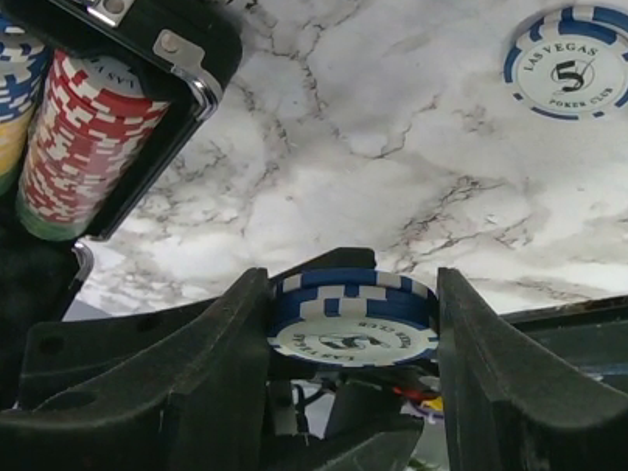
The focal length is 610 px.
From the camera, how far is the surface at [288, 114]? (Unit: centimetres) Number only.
25.4

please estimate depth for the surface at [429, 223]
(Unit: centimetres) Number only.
29.6

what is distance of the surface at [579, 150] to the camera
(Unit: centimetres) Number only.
21.3

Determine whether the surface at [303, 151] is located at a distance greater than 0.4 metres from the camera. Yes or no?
no

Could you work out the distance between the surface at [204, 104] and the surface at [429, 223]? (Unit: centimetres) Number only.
13.6

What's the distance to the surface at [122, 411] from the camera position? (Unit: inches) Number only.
1.4

